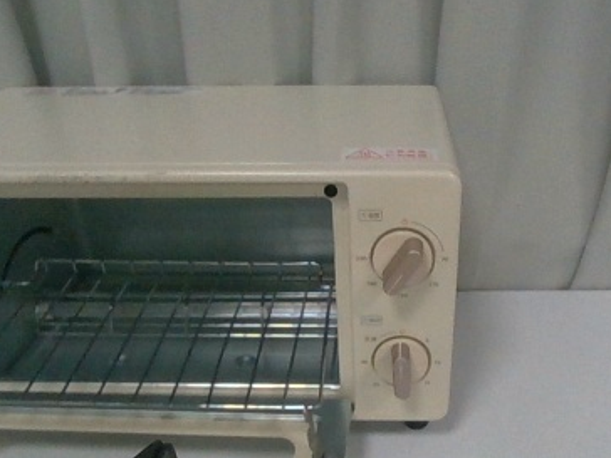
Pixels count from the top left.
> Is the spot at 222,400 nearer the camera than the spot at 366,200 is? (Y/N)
N
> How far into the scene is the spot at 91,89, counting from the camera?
Roughly 52.4 cm from the viewpoint.
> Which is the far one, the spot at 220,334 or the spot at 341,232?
The spot at 220,334 is further away.
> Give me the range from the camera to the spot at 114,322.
I'd estimate 51.2 cm.
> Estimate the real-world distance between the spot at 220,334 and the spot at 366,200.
It's about 19.7 cm.
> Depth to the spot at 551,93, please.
It's roughly 49.3 cm from the lens.
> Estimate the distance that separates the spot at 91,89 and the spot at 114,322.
They're about 17.5 cm apart.
